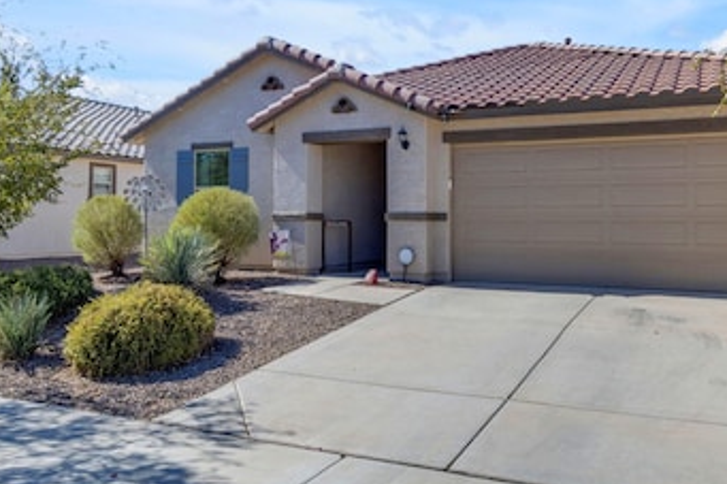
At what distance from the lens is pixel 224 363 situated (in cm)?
753

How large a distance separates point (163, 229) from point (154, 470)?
12.0 metres

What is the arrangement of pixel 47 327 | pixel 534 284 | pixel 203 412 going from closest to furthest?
pixel 203 412 → pixel 47 327 → pixel 534 284

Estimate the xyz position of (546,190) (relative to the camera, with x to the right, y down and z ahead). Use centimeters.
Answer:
(318, -89, 1113)

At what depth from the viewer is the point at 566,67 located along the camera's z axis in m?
13.4

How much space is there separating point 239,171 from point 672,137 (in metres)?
9.44

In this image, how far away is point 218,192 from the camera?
42.3ft

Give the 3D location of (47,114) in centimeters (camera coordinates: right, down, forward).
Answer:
(-537, -226, 1240)

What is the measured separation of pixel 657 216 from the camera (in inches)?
402

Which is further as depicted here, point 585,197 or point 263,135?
point 263,135

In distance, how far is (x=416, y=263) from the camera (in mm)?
11892

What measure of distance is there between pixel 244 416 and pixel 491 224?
6.91 meters

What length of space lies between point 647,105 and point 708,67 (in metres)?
2.30

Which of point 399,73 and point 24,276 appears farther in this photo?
point 399,73

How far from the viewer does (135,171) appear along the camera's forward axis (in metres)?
21.9

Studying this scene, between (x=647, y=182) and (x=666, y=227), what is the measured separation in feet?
2.57

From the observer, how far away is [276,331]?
862 cm

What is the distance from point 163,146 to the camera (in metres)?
17.0

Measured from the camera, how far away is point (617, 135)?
10381 millimetres

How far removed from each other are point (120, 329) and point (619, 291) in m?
7.18

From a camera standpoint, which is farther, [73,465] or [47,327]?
[47,327]

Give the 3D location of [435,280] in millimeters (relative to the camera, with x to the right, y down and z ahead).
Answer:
(1338, 663, 11882)

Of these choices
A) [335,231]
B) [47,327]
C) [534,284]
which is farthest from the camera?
[335,231]
